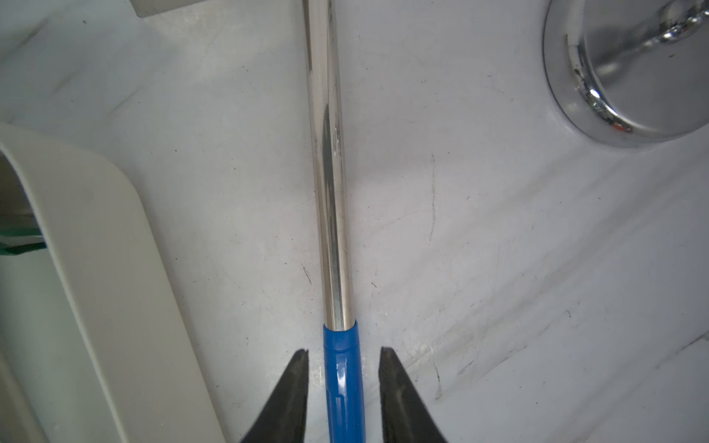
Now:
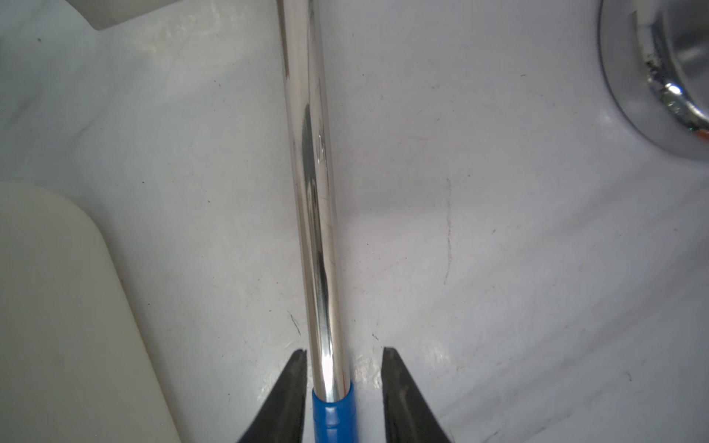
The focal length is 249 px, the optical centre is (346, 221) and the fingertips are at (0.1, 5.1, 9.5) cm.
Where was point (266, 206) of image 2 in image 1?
[285, 174]
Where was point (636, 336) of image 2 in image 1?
[574, 281]
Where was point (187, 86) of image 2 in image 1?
[219, 70]
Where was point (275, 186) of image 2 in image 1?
[292, 157]
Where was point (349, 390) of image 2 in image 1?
[354, 325]
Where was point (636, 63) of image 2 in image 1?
[568, 72]
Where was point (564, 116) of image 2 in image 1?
[518, 109]
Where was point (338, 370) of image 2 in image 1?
[345, 307]
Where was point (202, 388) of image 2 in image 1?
[223, 333]
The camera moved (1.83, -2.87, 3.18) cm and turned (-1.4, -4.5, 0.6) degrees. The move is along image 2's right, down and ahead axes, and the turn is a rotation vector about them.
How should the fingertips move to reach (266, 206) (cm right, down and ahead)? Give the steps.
Match in image 1: (285, 174)
Lens distortion: small
Corrected for the turn = (285, 174) rotated by (1.4, 4.5, -0.6) degrees = (305, 169)
Parallax in x = 305 − 266 = 39 px
Pixels from centre = 305 − 346 = -41 px
Depth = (focal length × move right − pixels from centre × move ahead) / parallax = (249 × 1.83 − (-41) × 3.18) / 39 = (455.67 − (-130.38)) / 39 = 586.05 / 39 = 15.0 cm
Right of the camera = (x − centre x) × depth / focal length = (266 − 346) × 15.0 / 249 = -4.8 cm
Down from the camera = (y − centre y) × depth / focal length = (206 − 221) × 15.0 / 249 = -0.9 cm
From the fingertips = (right, down, depth) − fingertips = (-4.8, -0.9, 15.0) − (0.1, 5.1, 9.5) = (-4.9, -6.0, 5.5) cm
Between the fingers? no
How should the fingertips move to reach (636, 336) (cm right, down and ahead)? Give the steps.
Match in image 1: (574, 281)
Lens distortion: small
Corrected for the turn = (574, 281) rotated by (1.4, 4.5, -0.6) degrees = (612, 276)
Parallax in y = 276 − 336 = -60 px
Pixels from centre = 276 − 221 = 55 px
Depth = (focal length × move down − pixels from centre × move ahead) / parallax = (249 × (-2.87) − 55 × 3.18) / (-60) = (-714.63 − 174.9) / (-60) = -889.53 / (-60) = 14.8 cm
Right of the camera ≈ 17.3 cm
Down from the camera ≈ 6.4 cm
From the fingertips = (right, down, depth) − fingertips = (17.3, 6.4, 14.8) − (0.1, 5.1, 9.5) = (17.2, 1.3, 5.3) cm
Between the fingers? no
